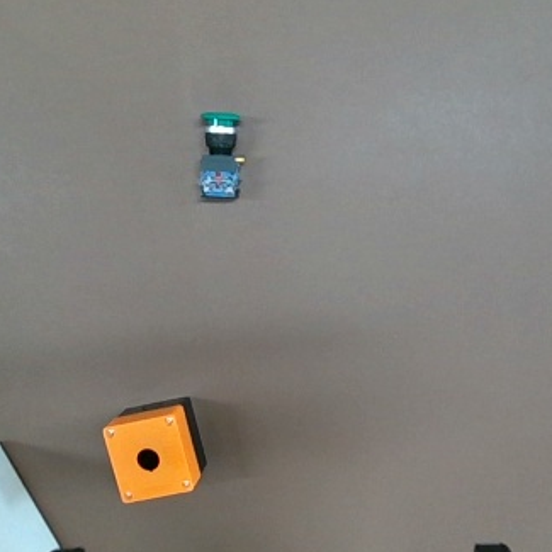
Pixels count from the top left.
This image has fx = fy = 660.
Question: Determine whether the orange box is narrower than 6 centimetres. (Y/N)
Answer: N

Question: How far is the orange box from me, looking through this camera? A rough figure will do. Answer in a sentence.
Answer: The z-distance from the camera to the orange box is 62 centimetres.

